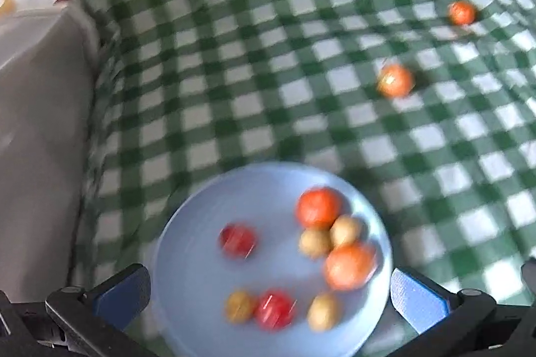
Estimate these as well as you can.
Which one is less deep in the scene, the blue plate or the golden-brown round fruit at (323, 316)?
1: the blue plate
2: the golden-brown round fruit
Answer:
2
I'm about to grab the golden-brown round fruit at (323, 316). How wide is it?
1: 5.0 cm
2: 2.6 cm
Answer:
2
